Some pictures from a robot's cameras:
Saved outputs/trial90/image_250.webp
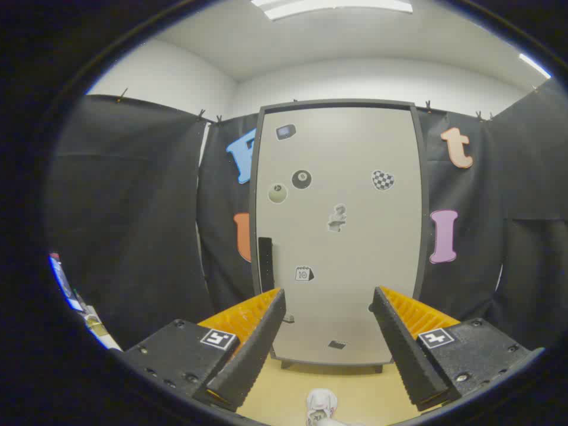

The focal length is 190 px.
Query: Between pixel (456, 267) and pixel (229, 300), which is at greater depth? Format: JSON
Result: {"estimate": "pixel (229, 300)"}
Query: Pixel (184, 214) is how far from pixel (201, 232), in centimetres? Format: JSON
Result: {"estimate_cm": 18.6}
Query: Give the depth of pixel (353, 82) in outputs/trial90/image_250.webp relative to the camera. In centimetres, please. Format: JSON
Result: {"estimate_cm": 98.5}
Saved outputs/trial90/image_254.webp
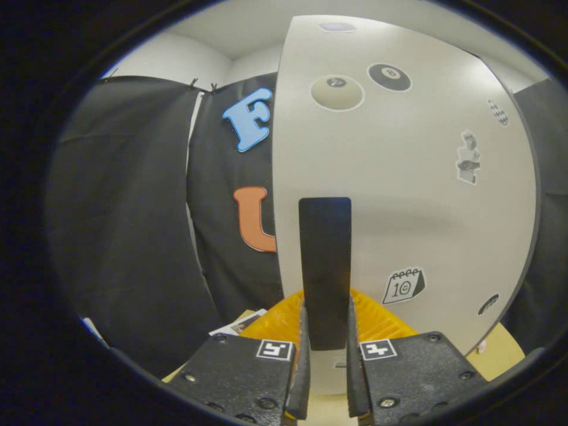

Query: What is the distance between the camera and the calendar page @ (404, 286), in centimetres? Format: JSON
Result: {"estimate_cm": 14.2}
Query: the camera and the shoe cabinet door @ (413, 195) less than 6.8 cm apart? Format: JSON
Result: {"estimate": false}
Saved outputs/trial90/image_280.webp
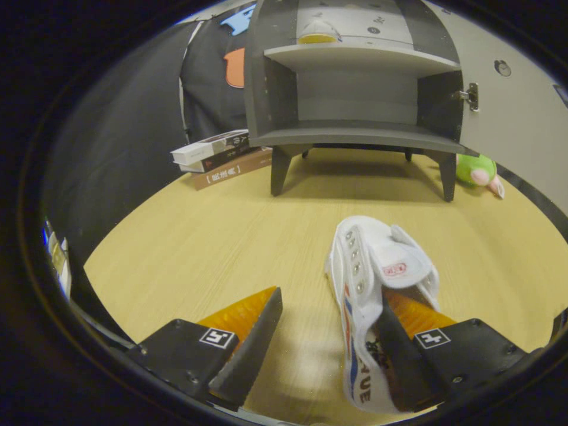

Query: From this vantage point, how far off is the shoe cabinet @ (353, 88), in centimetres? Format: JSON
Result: {"estimate_cm": 40.5}
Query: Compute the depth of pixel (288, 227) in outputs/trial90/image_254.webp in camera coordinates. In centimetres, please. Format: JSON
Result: {"estimate_cm": 14.4}
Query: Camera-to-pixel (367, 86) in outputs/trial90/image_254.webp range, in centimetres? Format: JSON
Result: {"estimate_cm": 12.5}
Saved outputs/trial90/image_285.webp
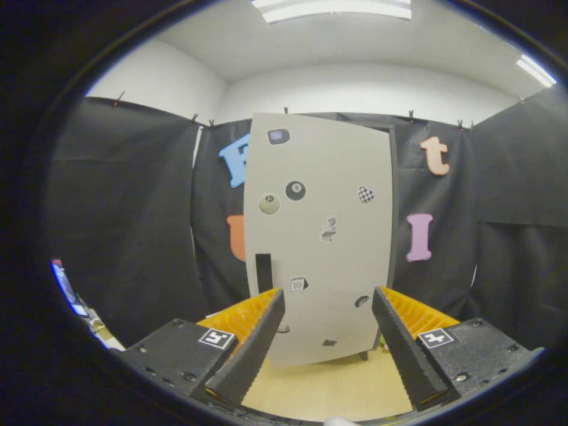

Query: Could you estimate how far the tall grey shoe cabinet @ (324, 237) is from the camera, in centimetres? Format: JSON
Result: {"estimate_cm": 38.4}
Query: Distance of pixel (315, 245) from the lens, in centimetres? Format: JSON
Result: {"estimate_cm": 38.1}
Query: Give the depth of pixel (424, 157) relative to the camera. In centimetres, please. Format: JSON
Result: {"estimate_cm": 83.1}
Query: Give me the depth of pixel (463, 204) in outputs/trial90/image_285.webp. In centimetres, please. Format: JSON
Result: {"estimate_cm": 74.5}
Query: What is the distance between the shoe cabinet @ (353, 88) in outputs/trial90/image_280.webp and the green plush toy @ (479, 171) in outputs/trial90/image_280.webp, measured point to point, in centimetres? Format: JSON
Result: {"estimate_cm": 41.0}
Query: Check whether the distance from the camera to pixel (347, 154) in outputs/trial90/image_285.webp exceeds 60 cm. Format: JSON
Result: {"estimate": false}
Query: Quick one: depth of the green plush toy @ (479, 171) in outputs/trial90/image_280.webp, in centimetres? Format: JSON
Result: {"estimate_cm": 26.0}
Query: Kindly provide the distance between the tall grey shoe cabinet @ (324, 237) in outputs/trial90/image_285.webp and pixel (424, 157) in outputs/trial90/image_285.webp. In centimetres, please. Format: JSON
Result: {"estimate_cm": 91.9}
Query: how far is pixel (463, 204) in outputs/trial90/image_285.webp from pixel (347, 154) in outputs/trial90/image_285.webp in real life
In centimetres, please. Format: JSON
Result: {"estimate_cm": 94.1}
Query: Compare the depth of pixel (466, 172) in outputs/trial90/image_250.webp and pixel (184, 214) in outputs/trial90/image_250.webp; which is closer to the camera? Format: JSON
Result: {"estimate": "pixel (466, 172) in outputs/trial90/image_250.webp"}
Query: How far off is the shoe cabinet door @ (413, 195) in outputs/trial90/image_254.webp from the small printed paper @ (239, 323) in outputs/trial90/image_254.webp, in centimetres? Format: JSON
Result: {"estimate_cm": 67.8}
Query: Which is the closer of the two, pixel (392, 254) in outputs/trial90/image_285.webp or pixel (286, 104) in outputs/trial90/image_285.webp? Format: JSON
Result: {"estimate": "pixel (392, 254) in outputs/trial90/image_285.webp"}
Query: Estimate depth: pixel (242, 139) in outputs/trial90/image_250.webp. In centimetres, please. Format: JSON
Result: {"estimate_cm": 114.5}
